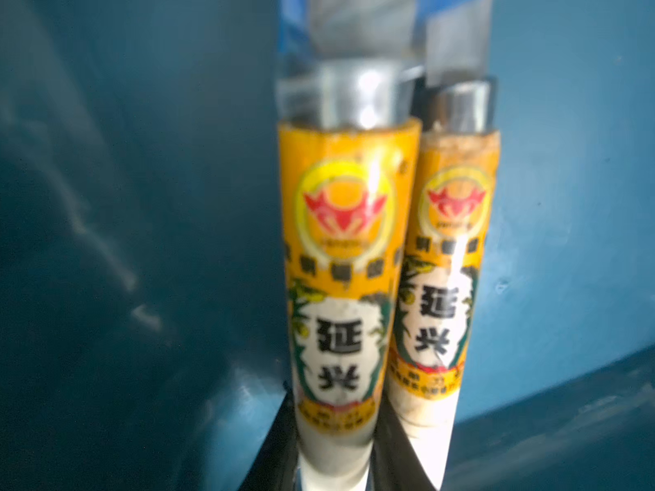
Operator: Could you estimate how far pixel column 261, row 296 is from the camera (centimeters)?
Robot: 8.2 cm
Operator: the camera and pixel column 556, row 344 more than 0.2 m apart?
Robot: No
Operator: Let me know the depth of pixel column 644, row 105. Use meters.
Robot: 0.076 m
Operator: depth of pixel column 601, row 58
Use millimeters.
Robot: 69 mm
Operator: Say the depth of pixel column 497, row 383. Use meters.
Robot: 0.117 m
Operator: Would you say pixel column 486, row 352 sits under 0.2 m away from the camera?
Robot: Yes
